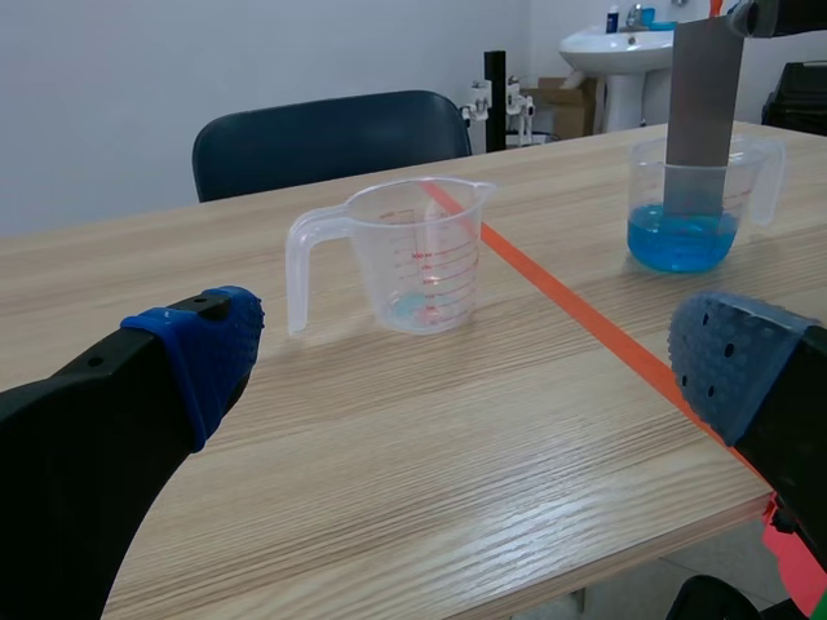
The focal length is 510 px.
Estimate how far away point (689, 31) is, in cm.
33.9
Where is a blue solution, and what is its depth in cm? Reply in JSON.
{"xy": [685, 244], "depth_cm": 37.7}
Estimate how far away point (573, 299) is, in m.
0.373
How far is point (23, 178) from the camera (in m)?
1.571
